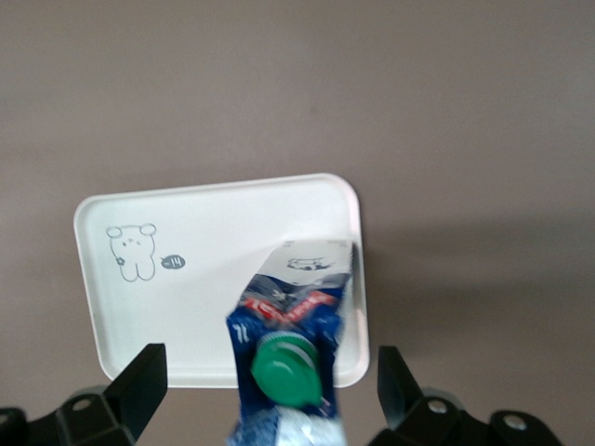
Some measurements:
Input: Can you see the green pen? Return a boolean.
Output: False
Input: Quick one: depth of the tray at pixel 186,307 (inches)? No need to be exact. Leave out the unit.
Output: 15
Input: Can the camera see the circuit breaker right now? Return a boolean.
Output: False
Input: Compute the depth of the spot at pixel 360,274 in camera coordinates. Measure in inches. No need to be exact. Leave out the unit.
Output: 14
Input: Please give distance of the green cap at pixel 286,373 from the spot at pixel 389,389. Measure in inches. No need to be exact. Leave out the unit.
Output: 2
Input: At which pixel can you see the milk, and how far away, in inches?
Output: 296,311, 7 inches
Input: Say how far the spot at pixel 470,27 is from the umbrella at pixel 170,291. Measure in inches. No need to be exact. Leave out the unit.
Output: No umbrella in view.
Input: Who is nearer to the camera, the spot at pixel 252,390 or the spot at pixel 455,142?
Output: spot at pixel 252,390
